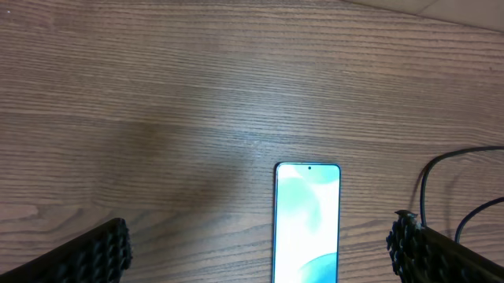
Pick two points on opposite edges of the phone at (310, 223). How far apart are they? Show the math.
Actual size: about 7.4 cm
Edges: (274, 222), (338, 224)
Size in the image = sqrt((338 - 274)^2 + (224 - 222)^2) = 64 px
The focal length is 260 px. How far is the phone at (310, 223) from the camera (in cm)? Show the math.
Depth = focal length * actual size / size in the image = 260 * 7.4 / 64 = 30.1 cm
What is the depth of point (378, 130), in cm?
30.5
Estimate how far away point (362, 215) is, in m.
0.302
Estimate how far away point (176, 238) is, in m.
0.266
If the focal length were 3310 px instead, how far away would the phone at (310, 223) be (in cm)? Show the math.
Depth = focal length * actual size / size in the image = 3310 * 7.4 / 64 = 382.7 cm
